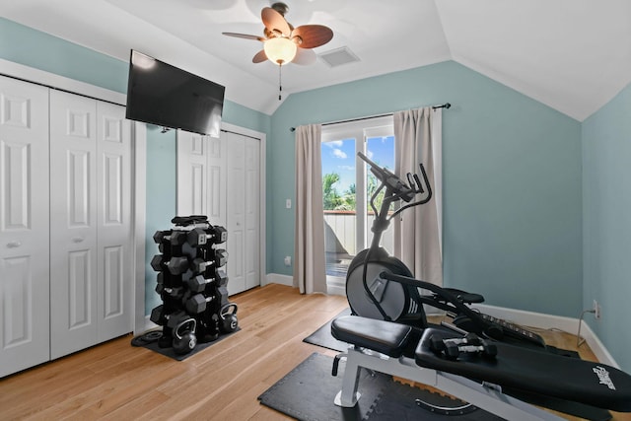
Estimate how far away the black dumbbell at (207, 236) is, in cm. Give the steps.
Edges: (187, 237), (226, 234)
Real size ≈ 33.4 cm
Size in the image = sqrt((226 - 187)^2 + (237 - 234)^2) = 39 px
Focal length ≈ 310 px
Depth = focal length * real size / size in the image = 310 * 33.4 / 39 = 265.5 cm
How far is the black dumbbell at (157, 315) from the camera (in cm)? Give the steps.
Edges: (161, 304), (158, 325)
Real size ≈ 17.1 cm
Size in the image = sqrt((161 - 158)^2 + (325 - 304)^2) = 21 px
Depth = focal length * real size / size in the image = 310 * 17.1 / 21 = 252.4 cm
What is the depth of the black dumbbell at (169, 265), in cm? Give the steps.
Edges: (151, 263), (188, 265)
Real size ≈ 29.9 cm
Size in the image = sqrt((188 - 151)^2 + (265 - 263)^2) = 37 px
Depth = focal length * real size / size in the image = 310 * 29.9 / 37 = 250.5 cm
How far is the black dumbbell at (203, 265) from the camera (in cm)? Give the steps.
Edges: (193, 260), (213, 263)
Real size ≈ 17.1 cm
Size in the image = sqrt((213 - 193)^2 + (263 - 260)^2) = 20 px
Depth = focal length * real size / size in the image = 310 * 17.1 / 20 = 265.1 cm
